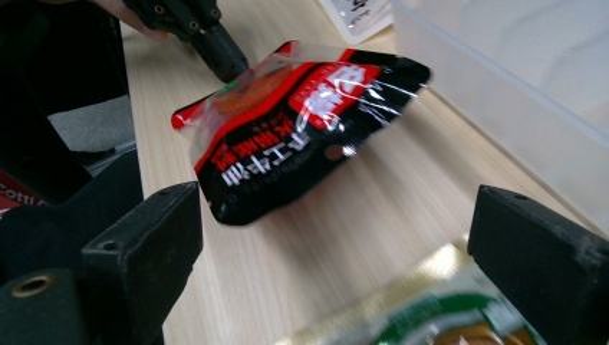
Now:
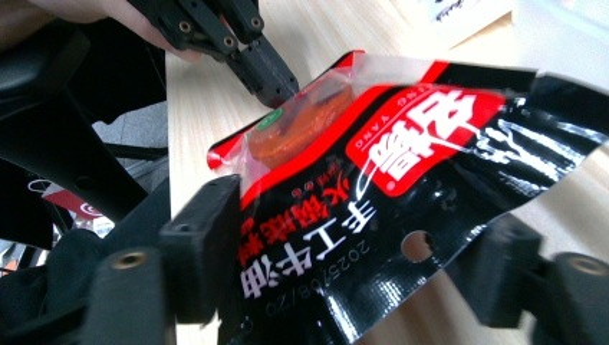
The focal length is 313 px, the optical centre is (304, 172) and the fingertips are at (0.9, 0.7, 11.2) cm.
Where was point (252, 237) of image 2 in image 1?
[227, 154]
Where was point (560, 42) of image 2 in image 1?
[419, 38]
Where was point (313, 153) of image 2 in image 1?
[266, 105]
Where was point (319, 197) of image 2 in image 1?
[272, 131]
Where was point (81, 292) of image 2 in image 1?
[35, 257]
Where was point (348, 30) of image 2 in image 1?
[287, 28]
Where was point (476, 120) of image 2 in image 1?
[366, 81]
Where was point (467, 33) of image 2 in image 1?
[371, 33]
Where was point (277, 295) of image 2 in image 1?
[250, 182]
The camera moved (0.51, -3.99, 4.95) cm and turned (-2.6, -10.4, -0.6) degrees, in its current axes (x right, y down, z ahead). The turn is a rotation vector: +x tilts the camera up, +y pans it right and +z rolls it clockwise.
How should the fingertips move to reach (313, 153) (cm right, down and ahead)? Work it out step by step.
In image 1: (266, 105)
Lens distortion: small
Corrected for the turn = (266, 105) rotated by (2.6, 10.4, 0.6) degrees = (324, 90)
Disparity in y = 90 - 153 = -63 px
Pixels from centre = 90 - 172 = -82 px
Depth = (focal length * move down - pixels from centre * move ahead) / disparity = (313 * (-3.99) - (-82) * 4.95) / (-63) = (-1248.87 - (-405.9)) / (-63) = -842.97 / (-63) = 13.4 cm
Right of the camera = (x - centre x) * depth / focal length = (313 - 304) * 13.4 / 313 = 0.4 cm
Down from the camera = (y - centre y) * depth / focal length = (153 - 172) * 13.4 / 313 = -0.8 cm
From the fingertips = (right, down, depth) - fingertips = (0.4, -0.8, 13.4) - (0.9, 0.7, 11.2) = (-0.5, -1.5, 2.2) cm
Between the fingers? no
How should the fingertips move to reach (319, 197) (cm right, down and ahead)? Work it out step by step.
In image 1: (272, 131)
Lens distortion: small
Corrected for the turn = (272, 131) rotated by (2.6, 10.4, 0.6) degrees = (329, 116)
Disparity in y = 116 - 197 = -81 px
Pixels from centre = 116 - 172 = -56 px
Depth = (focal length * move down - pixels from centre * move ahead) / disparity = (313 * (-3.99) - (-56) * 4.95) / (-81) = (-1248.87 - (-277.2)) / (-81) = -971.67 / (-81) = 12.0 cm
Right of the camera = (x - centre x) * depth / focal length = (319 - 304) * 12.0 / 313 = 0.6 cm
Down from the camera = (y - centre y) * depth / focal length = (197 - 172) * 12.0 / 313 = 1.0 cm
From the fingertips = (right, down, depth) - fingertips = (0.6, 1.0, 12.0) - (0.9, 0.7, 11.2) = (-0.3, 0.3, 0.8) cm
Between the fingers? maybe
